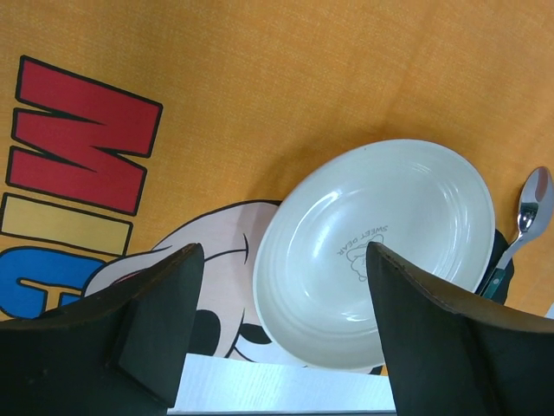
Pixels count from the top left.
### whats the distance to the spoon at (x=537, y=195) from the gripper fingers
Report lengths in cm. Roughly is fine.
About 27cm from the spoon at (x=537, y=195).

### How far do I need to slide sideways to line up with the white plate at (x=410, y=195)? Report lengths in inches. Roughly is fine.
Close to 4in right.

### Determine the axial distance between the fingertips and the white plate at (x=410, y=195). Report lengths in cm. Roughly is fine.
Still 10cm.

